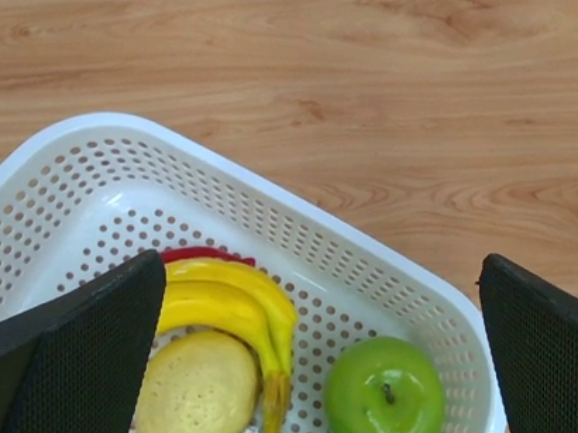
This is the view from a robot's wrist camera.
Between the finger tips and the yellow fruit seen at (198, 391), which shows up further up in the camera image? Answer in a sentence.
In the camera image, the finger tips appear further up.
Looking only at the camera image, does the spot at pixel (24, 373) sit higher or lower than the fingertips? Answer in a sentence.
In the camera image, the spot at pixel (24, 373) appears lower than the fingertips.
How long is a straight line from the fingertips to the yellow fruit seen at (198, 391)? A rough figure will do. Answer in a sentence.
The Euclidean distance from the gripper fingertips to the yellow fruit seen at (198, 391) is 9 in.
